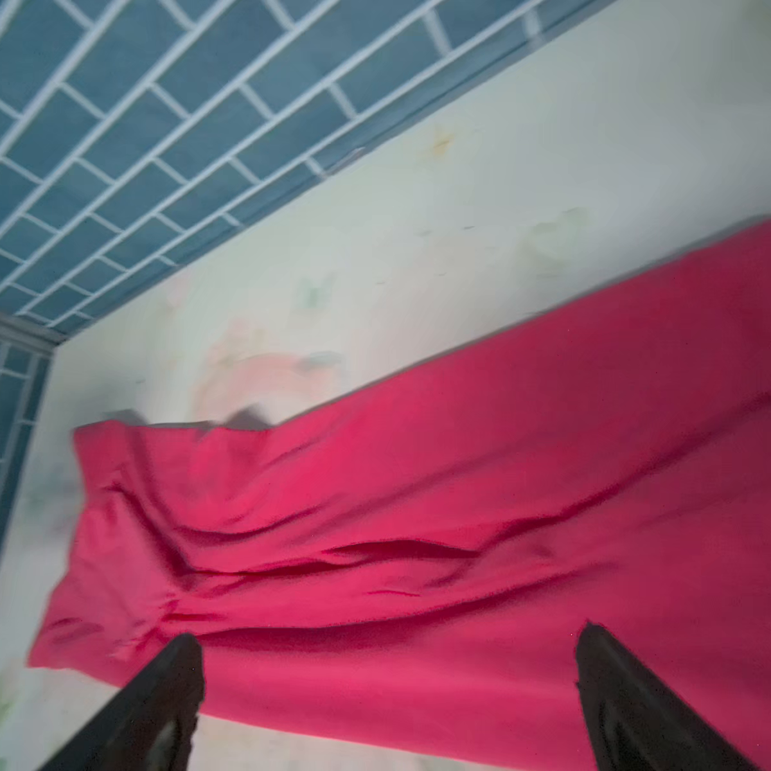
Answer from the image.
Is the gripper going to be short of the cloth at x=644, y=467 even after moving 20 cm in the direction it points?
no
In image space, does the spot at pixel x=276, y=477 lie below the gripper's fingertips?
no
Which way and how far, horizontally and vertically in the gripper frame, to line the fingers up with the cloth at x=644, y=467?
12.0 cm right, 2.5 cm down
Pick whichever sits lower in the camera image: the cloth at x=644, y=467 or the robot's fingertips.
the robot's fingertips
